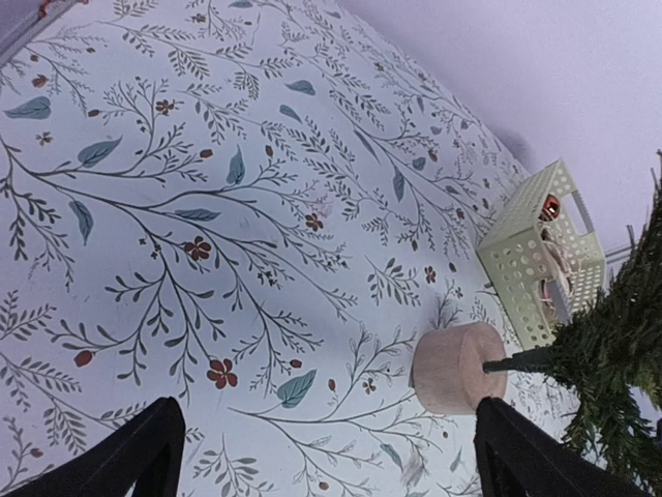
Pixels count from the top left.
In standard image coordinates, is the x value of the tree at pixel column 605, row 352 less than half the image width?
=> no
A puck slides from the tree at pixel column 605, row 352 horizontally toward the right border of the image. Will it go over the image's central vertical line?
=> no
